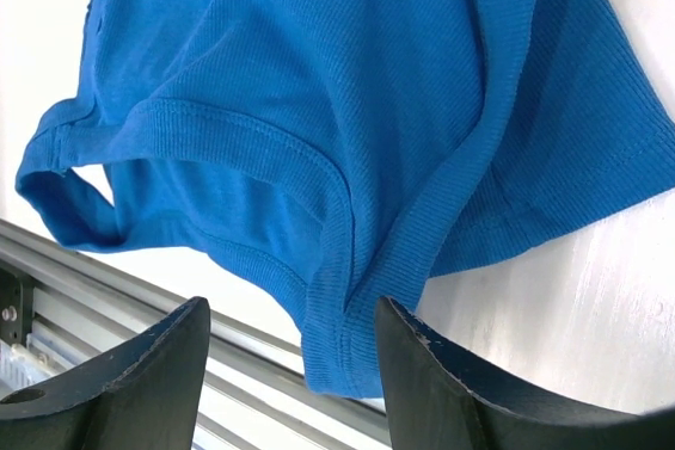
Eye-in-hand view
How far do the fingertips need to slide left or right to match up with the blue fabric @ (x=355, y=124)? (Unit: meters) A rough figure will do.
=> right by 0.02
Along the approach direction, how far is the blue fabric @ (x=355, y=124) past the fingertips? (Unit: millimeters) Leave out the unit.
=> 55
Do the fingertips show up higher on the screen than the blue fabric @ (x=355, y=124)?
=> no
